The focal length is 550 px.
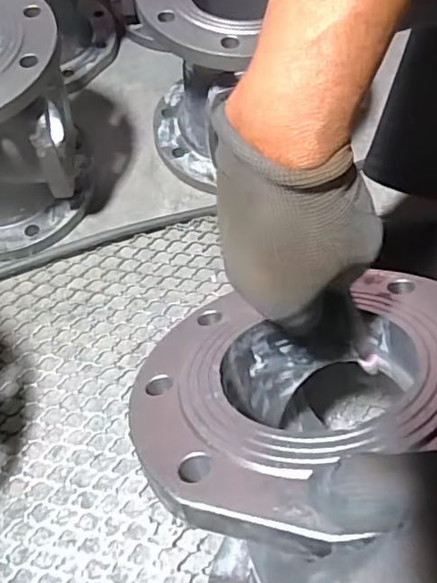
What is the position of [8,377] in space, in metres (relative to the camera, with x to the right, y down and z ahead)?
(-0.243, 0.095, 0.640)

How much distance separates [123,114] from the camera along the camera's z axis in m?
0.827

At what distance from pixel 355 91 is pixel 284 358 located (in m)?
0.248

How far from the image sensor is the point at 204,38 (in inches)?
21.37

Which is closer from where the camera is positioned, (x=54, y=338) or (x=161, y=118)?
(x=54, y=338)

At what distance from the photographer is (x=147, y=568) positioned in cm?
55.9

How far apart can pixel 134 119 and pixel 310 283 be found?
24.82 inches

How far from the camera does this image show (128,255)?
708 millimetres

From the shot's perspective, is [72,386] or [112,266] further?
[112,266]

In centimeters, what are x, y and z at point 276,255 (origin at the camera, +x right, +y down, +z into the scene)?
(2.9, -2.0, 27.5)

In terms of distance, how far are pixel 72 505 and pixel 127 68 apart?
2.144ft

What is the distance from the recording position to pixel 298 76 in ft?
0.747

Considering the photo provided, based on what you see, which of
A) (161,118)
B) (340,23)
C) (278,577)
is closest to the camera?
(340,23)

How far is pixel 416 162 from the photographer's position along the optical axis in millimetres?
538

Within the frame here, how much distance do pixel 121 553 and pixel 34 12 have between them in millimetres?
566

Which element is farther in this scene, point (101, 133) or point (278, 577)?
point (101, 133)

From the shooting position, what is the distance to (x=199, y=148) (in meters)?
0.752

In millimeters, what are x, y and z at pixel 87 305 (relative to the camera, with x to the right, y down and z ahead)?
(-164, 13, 680)

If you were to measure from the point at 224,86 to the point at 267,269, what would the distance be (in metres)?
0.387

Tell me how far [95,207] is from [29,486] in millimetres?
349

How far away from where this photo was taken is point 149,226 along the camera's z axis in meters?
0.719

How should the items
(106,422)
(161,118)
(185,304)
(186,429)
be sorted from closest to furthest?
(186,429)
(106,422)
(185,304)
(161,118)

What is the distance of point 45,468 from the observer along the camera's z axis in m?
0.600
